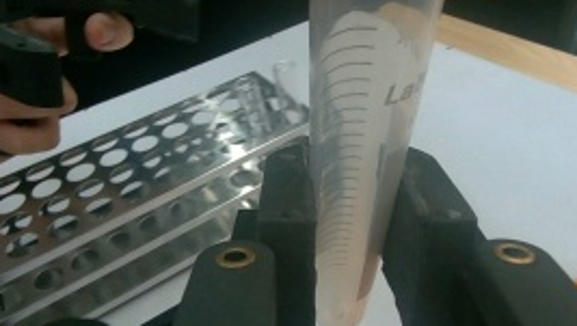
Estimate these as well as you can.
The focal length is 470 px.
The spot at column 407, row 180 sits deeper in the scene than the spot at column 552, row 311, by 0.029 meters.
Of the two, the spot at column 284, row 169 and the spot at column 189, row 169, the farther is the spot at column 189, row 169.
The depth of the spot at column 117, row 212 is 0.287 meters.
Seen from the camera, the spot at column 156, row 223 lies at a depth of 0.317 meters.
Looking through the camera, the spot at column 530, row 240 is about 0.303 meters away.
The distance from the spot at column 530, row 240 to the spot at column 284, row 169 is 0.270 meters.
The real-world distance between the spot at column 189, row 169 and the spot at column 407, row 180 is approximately 0.237 meters.
